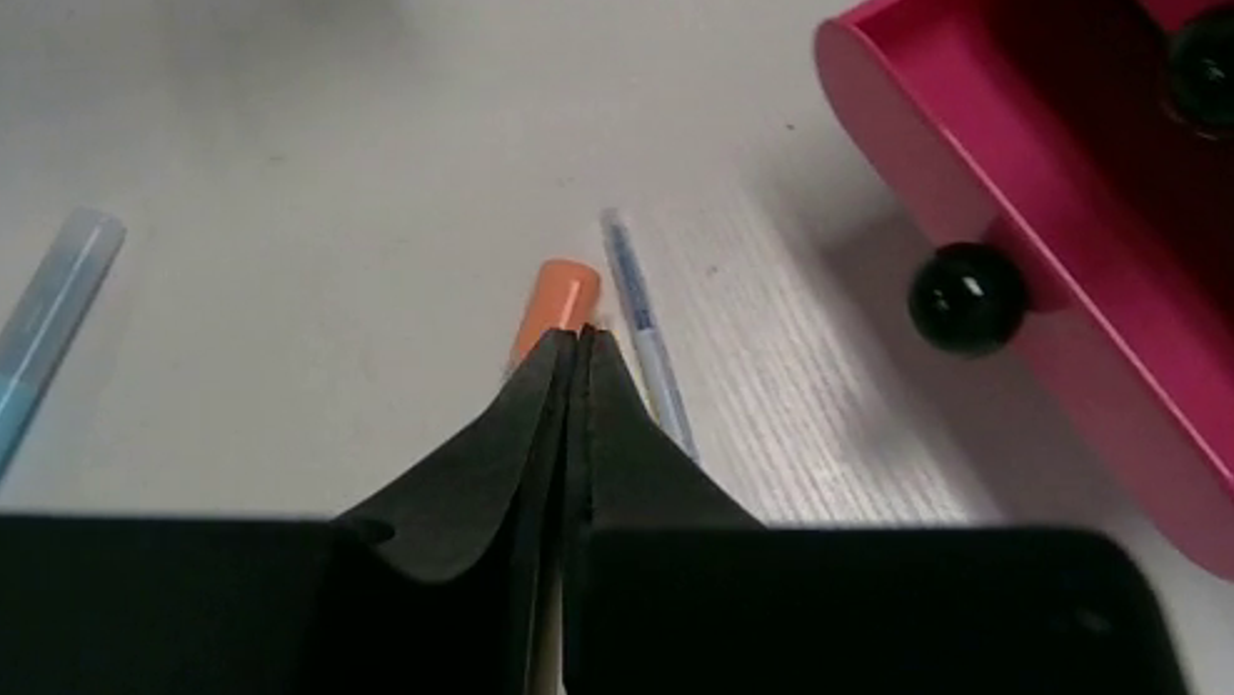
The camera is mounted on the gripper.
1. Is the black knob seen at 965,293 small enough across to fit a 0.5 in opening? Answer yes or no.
no
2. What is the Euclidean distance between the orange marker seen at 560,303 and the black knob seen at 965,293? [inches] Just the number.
5.9
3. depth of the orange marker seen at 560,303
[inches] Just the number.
13.8
